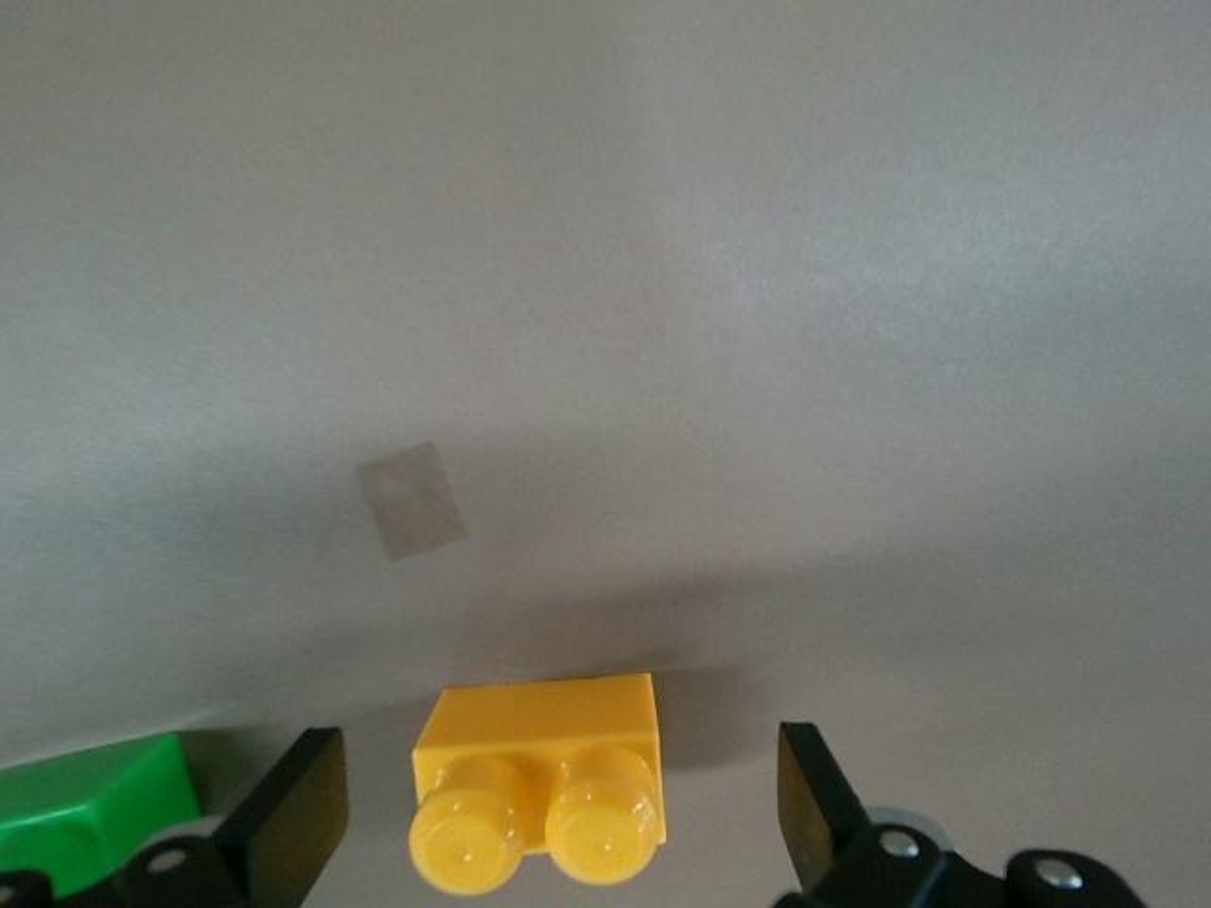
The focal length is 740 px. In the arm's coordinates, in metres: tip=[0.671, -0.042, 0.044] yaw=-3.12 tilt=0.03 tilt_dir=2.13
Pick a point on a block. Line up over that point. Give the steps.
Block: at (544, 767)
Going straight down, the gripper lands at: (574, 651)
Gap right in the image: about -0.006 m
Gap up in the image: about -0.017 m
Image right, in the arm's axes = (cos(yaw), sin(yaw)) = (cos(-3.12), sin(-3.12)) = (-1.000, -0.022)
Image up, in the arm's axes = (-sin(yaw), cos(yaw)) = (0.022, -1.000)
Move = gap right * image right + gap up * image up = -0.006 * (-1.000, -0.022) + (-0.017) * (0.022, -1.000) = (0.006, 0.017) m
New position = tip + move = (0.671, -0.042) + (0.006, 0.017) = (0.677, -0.025) m
Distance to move = sqrt(0.006^2 + 0.017^2) = 0.018 m
Lined up to begin with (within 0.02 m)? 0.018 < 0.02, so yes
